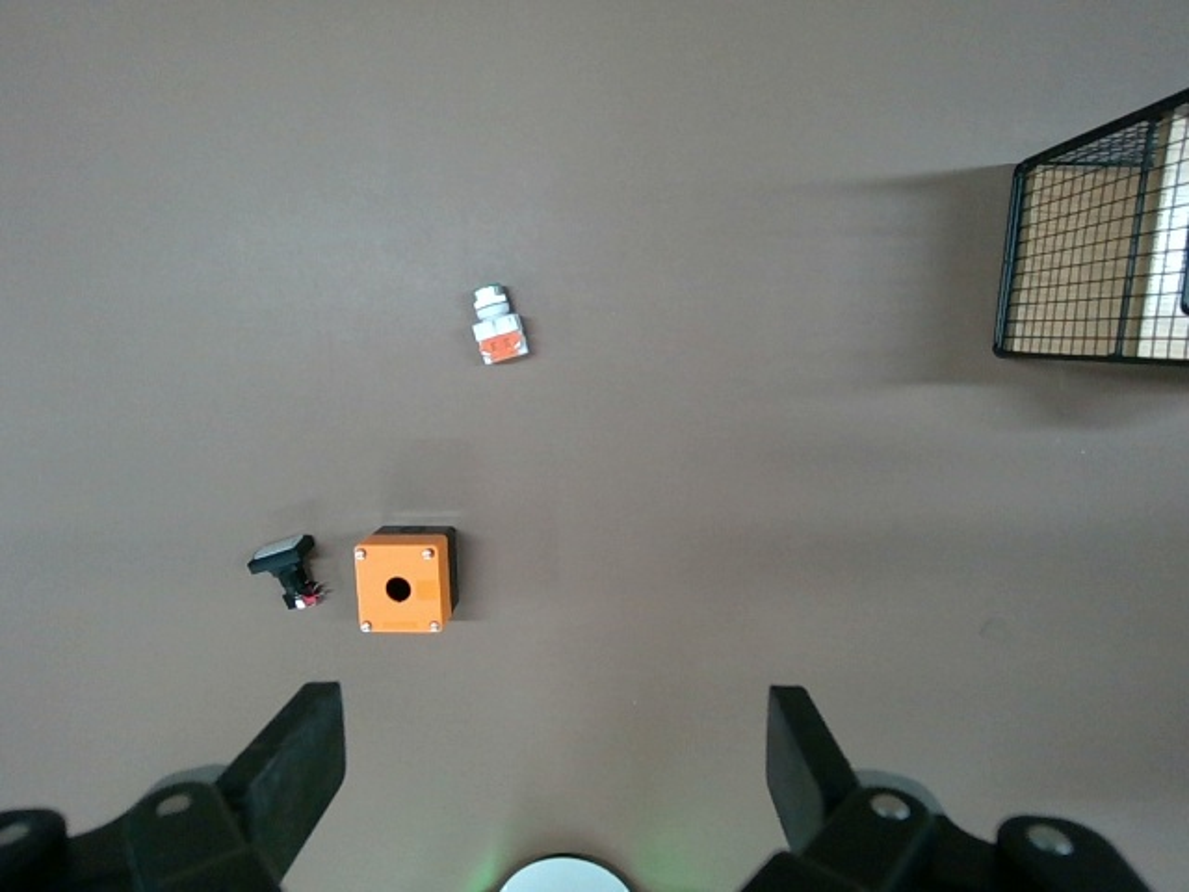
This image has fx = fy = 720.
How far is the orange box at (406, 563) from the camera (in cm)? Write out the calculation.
Physical span ≈ 9.0 cm
Edge pixels: (406, 526), (406, 632)
Span in the image = 632 - 526 = 106 px
Distance = focal length × physical span / span in the image = 720 × 9.0 / 106 = 61.1 cm
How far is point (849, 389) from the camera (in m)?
0.623
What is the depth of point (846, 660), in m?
0.663
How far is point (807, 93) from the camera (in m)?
0.585
